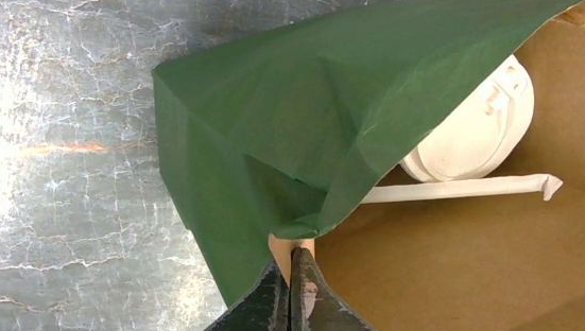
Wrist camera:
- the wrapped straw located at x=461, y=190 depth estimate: 27.5cm
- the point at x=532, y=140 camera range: 29.0cm
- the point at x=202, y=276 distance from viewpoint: 36.2cm
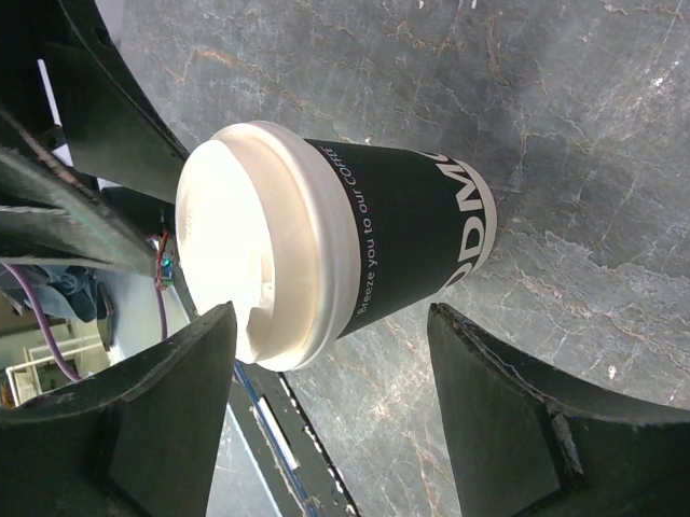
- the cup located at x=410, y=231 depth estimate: 15.7cm
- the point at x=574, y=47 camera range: 17.6cm
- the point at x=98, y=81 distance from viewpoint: 18.5cm
